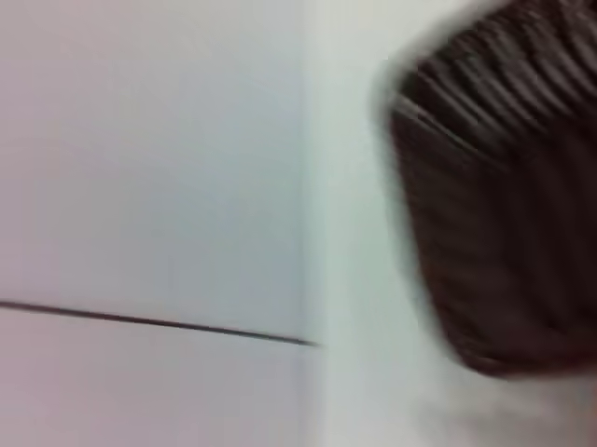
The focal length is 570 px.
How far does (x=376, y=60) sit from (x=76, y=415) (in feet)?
1.190

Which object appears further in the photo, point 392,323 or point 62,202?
point 392,323

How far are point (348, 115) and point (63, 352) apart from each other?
12.08 inches

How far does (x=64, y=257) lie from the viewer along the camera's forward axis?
337 mm

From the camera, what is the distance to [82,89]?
0.364m

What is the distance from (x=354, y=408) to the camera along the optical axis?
45.2 cm

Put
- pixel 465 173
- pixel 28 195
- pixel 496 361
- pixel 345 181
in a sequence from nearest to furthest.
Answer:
pixel 496 361, pixel 28 195, pixel 465 173, pixel 345 181

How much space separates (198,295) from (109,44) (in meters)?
0.184

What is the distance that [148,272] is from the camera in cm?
38.2

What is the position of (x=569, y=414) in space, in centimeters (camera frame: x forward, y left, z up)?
(35.2, -17.0, -11.6)

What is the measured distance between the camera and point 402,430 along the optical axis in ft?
1.385

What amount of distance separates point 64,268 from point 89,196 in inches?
1.86

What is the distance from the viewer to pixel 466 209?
1.282ft

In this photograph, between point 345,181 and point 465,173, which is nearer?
point 465,173

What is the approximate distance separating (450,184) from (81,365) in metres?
0.262

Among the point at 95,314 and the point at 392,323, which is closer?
the point at 95,314

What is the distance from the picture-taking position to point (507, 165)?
0.396 metres

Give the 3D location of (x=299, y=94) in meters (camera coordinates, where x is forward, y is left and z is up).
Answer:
(0.540, -0.007, 0.125)

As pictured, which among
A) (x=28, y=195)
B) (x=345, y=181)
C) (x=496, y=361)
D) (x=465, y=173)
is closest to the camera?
(x=496, y=361)

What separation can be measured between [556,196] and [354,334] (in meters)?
0.187

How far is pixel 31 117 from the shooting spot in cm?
33.6

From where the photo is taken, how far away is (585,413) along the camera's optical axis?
0.347 metres

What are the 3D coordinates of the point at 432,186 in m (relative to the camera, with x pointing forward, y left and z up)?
(0.373, -0.092, 0.026)
